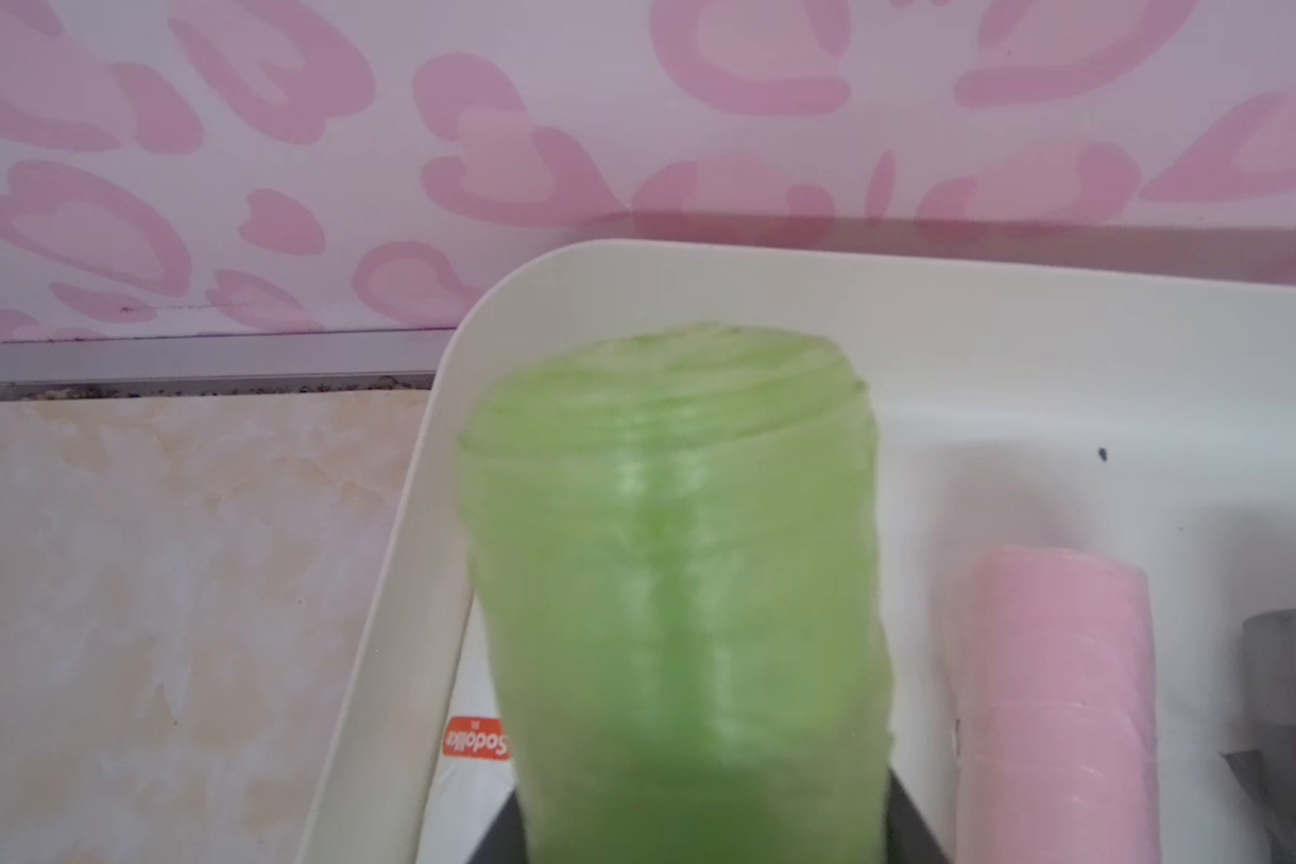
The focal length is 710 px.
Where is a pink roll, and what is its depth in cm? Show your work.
Location: (1046, 645)
Edges: (957, 795), (1156, 787)
Size in the image = √((1156 - 957)² + (795 - 787)²) = 199 px
Actual size ≈ 5.2 cm
Distance from the camera = focal length · actual size / size in the image = 710 · 5.2 / 199 = 18.6 cm
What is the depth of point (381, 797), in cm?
19.1
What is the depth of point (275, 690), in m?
0.25
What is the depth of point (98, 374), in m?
0.32
